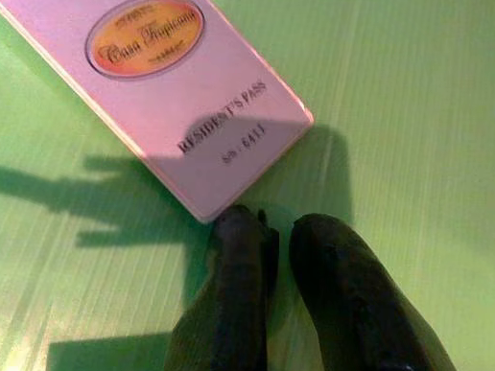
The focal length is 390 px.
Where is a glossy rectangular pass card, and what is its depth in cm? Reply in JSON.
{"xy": [158, 63], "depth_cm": 10.0}
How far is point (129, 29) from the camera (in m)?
0.096
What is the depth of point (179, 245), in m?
0.104
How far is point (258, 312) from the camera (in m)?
0.076
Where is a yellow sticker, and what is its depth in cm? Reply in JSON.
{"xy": [148, 33], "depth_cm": 9.6}
